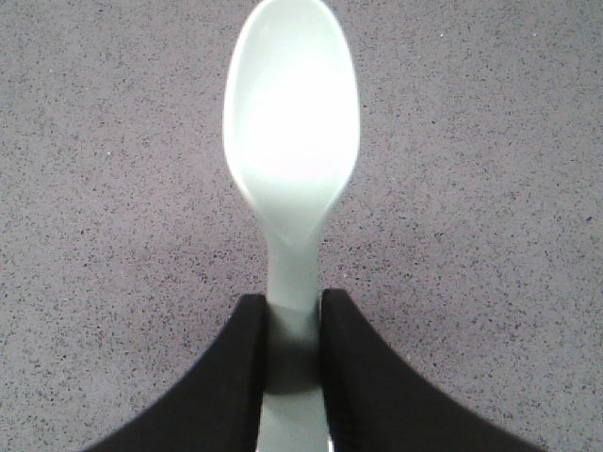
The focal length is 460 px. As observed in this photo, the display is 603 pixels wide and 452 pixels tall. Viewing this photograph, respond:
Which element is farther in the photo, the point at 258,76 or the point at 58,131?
the point at 58,131

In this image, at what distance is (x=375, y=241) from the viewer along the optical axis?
0.387 m

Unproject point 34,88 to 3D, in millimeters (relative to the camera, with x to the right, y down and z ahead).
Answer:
(-236, -108, 432)

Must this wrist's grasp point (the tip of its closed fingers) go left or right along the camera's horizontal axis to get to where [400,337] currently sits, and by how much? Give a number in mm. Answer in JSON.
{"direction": "right", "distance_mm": 84}

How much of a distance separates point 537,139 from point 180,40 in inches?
13.59

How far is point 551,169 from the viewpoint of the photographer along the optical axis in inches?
16.24

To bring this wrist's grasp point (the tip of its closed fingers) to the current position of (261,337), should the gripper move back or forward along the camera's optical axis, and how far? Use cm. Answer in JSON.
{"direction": "back", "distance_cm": 2.3}

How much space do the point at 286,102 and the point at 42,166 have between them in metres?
0.365

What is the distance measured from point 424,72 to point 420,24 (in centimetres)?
5.7

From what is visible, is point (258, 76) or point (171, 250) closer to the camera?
point (258, 76)

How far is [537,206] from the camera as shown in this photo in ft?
1.313

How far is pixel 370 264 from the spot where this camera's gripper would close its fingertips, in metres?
0.268

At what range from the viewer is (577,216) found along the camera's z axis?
0.398 metres

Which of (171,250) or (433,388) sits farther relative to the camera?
(171,250)

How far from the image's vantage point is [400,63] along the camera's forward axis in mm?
449

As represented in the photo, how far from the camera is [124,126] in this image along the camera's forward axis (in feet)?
1.379

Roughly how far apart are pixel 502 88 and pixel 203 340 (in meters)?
0.351

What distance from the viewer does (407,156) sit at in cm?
41.5

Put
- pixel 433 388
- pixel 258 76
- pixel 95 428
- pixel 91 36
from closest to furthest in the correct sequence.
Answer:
pixel 433 388 → pixel 258 76 → pixel 95 428 → pixel 91 36

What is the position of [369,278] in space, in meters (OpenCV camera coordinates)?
(0.063, 0.059, 0.376)

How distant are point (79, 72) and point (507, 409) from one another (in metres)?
0.459

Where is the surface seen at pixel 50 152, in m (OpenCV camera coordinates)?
(-0.211, -0.047, 0.410)

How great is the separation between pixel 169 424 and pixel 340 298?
0.053m

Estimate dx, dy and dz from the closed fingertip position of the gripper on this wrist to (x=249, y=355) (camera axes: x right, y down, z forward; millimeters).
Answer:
(-8, -3, -35)

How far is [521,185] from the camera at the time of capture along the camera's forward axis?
407 mm

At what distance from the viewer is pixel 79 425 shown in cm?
33.6

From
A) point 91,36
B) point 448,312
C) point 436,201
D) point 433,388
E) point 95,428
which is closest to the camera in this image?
point 433,388
